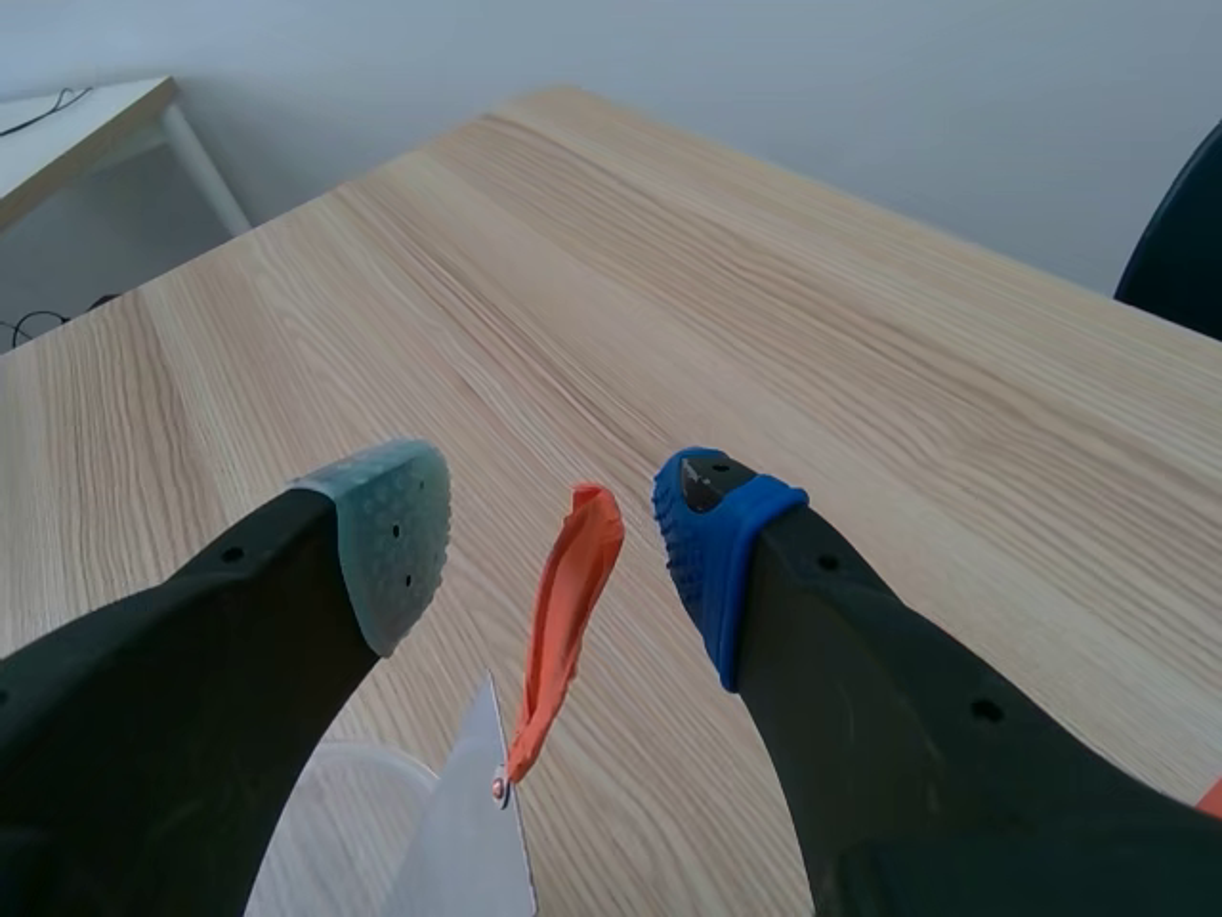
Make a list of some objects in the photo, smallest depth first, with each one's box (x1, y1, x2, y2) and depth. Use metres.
- orange object: [506, 483, 624, 783]; 0.108 m
- clear plastic lid: [246, 743, 437, 917]; 0.257 m
- white table: [0, 76, 250, 235]; 0.901 m

